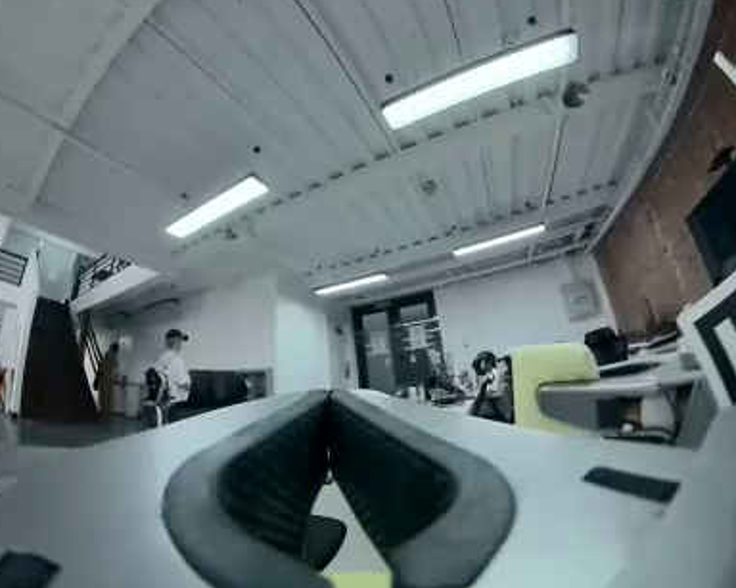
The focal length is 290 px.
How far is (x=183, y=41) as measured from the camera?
3.319 ft

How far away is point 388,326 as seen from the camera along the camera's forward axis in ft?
17.703

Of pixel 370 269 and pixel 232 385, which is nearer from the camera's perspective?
pixel 232 385

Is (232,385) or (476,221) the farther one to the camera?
(476,221)

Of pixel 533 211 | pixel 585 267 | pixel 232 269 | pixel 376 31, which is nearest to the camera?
pixel 376 31

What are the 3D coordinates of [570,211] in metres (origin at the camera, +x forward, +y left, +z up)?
(3.329, -2.646, 0.971)

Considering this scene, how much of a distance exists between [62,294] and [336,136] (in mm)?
7997

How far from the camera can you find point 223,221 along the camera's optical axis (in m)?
2.854

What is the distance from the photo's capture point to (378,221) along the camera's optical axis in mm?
3368

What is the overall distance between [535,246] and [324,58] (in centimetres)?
449.2

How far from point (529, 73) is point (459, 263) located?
142.24 inches

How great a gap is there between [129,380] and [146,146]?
4977 millimetres

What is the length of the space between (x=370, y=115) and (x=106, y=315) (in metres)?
6.448

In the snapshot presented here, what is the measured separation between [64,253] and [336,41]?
8.504 meters

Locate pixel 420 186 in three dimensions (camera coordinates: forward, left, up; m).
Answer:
(2.781, -0.552, 1.068)

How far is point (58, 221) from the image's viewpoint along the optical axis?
1.983 metres

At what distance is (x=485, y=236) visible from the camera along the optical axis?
374.4 cm

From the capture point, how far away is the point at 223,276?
13.759ft

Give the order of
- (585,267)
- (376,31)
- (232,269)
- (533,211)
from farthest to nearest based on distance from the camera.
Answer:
(585,267) → (232,269) → (533,211) → (376,31)

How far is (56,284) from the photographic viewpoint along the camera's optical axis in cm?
473.6

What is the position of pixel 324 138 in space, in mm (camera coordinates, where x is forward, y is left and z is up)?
(1986, 309, 1191)

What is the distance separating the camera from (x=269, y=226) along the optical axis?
9.050ft

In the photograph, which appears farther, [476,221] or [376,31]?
[476,221]
